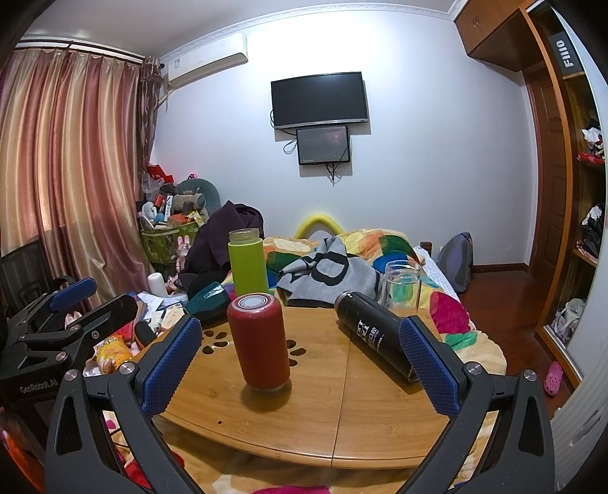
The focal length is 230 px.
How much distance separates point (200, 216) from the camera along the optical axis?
72.50 inches

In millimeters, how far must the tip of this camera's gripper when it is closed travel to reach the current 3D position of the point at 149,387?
88

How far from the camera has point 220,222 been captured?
1142mm

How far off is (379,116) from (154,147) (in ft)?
7.363

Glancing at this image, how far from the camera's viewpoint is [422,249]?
1.196 m

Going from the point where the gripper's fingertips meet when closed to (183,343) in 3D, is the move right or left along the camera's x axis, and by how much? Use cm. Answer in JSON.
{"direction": "left", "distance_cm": 5.2}

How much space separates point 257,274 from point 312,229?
1582 mm

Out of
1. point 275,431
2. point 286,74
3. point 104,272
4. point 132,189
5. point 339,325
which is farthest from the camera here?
point 132,189

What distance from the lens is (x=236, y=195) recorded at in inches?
79.52

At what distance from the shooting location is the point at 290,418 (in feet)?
0.737

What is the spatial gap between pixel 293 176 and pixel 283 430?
185.5 cm

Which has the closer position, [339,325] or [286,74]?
[339,325]

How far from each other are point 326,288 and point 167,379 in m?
0.576

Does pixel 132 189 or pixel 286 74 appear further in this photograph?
pixel 132 189

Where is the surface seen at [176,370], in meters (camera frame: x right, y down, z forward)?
(-0.051, 0.049, 0.080)

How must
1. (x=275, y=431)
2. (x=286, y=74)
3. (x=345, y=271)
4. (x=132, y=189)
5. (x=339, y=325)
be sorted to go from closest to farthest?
(x=275, y=431) → (x=339, y=325) → (x=345, y=271) → (x=286, y=74) → (x=132, y=189)

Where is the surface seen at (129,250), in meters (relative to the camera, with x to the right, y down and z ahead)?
(-1.450, -0.012, 1.635)

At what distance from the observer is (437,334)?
34.7 centimetres

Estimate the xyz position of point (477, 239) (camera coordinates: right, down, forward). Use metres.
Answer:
(1.615, -0.116, 1.676)

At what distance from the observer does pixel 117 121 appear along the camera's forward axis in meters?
1.429

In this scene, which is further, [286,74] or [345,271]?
[286,74]

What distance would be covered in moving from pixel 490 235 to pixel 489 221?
0.127 metres

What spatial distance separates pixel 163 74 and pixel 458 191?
3187mm

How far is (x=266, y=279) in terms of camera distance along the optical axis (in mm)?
423

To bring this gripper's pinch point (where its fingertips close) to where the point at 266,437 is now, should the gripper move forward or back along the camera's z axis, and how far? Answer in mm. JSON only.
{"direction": "forward", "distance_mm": 67}

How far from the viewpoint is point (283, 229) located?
2.040m

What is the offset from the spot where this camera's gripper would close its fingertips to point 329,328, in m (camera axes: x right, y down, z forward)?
(0.056, 0.102, 0.284)
